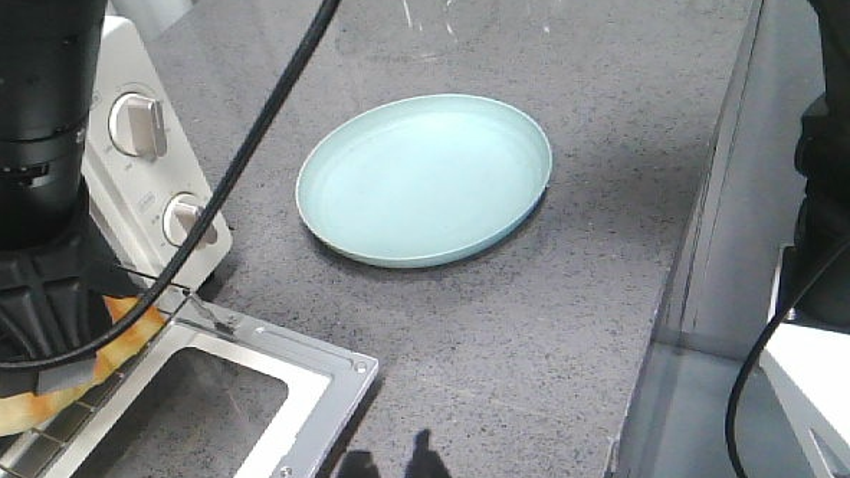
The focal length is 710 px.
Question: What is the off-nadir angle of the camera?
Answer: around 48°

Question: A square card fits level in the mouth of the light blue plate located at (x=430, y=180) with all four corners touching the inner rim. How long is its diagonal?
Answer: around 19 cm

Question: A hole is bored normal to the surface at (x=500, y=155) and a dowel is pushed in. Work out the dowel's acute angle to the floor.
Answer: around 76°

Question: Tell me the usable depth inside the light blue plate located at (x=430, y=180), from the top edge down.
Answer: around 2 cm

